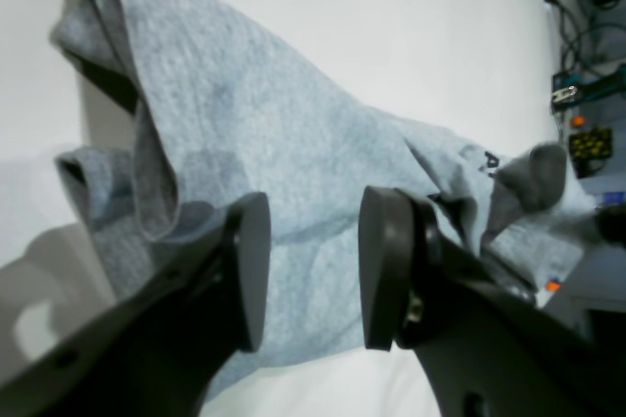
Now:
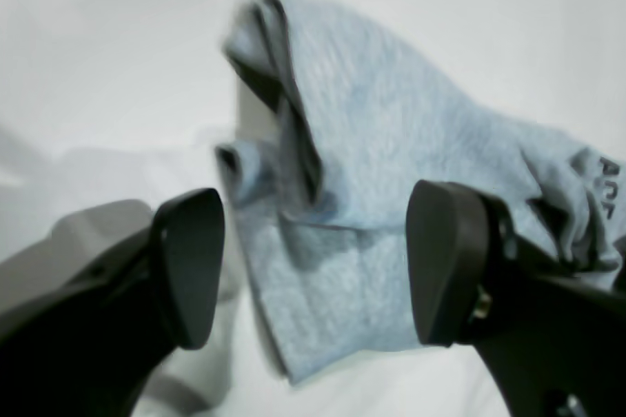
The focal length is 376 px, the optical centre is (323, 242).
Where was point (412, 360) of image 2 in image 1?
[319, 368]
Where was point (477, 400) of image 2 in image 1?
[392, 396]
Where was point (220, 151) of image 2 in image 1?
[63, 164]
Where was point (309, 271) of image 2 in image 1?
hidden
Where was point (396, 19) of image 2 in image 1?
[279, 15]
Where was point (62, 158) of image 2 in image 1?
out of view
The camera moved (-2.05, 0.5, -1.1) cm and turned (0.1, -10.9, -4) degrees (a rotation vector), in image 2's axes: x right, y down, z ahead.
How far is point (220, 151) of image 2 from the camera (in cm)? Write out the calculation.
Match in image 1: (63, 164)
Lens distortion: small
Without the rotation = (63, 164) rotated by (-0.1, 10.9, 4) degrees = (163, 159)
Shift in x = 163 - 220 = -57 px
Pixels from centre = 163 - 323 = -160 px
Depth = (focal length · move right - pixels from centre · move ahead) / shift = (376 · (-2.05) - (-160) · (-1.1)) / (-57) = (-770.8 - 176) / (-57) = -946.8 / (-57) = 16.6 cm
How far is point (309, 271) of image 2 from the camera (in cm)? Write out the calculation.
Match in image 1: hidden, so can't triangulate
Depth ≈ 17.9 cm
